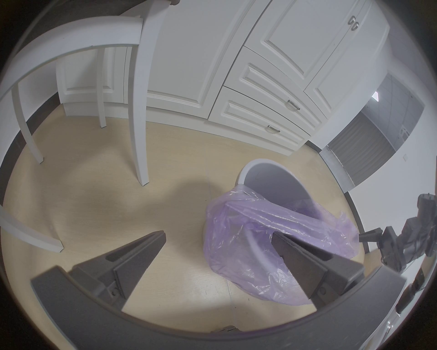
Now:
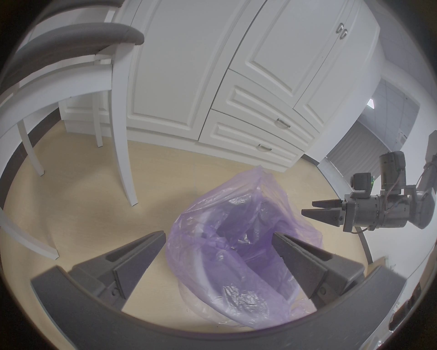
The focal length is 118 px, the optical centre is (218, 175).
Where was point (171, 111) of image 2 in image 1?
[181, 87]
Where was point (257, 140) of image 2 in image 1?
[266, 121]
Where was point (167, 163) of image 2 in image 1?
[176, 142]
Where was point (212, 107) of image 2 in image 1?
[224, 84]
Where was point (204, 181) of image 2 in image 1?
[215, 160]
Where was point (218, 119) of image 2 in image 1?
[230, 96]
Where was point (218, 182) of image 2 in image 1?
[229, 161]
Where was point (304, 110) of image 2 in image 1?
[314, 94]
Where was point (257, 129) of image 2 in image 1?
[267, 109]
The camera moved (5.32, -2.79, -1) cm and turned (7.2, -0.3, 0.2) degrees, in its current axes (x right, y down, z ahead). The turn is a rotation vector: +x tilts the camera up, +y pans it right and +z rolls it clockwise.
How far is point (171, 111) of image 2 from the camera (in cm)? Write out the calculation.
Match in image 1: (181, 87)
Lens distortion: too large to triangulate
Depth by eye ≈ 45.0 cm
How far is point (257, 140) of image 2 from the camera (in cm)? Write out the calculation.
Match in image 1: (266, 121)
Lens distortion: too large to triangulate
Depth by eye ≈ 64.5 cm
